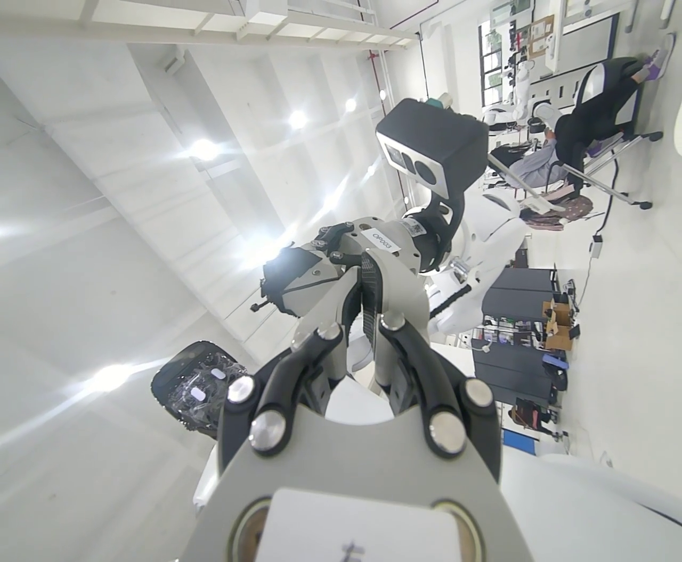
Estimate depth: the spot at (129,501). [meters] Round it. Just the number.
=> 3.4
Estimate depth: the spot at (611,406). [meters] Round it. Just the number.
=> 2.3
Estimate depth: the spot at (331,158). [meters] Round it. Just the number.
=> 5.6
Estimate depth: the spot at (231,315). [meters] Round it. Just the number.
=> 4.5
